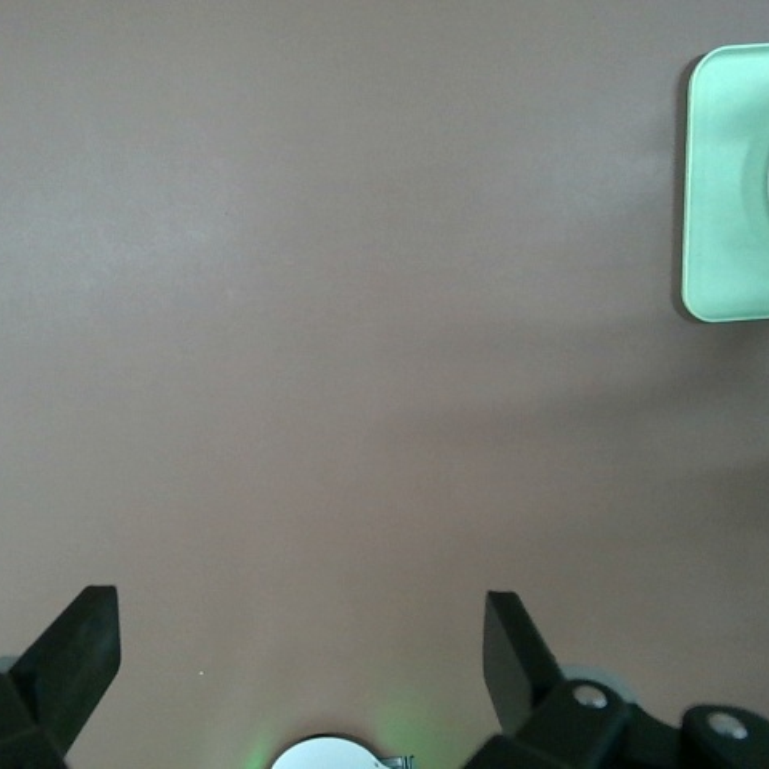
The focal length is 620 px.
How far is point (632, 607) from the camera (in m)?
0.711
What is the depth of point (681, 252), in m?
0.638
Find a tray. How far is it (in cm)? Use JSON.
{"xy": [744, 273], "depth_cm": 63.9}
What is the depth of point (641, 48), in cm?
60.3
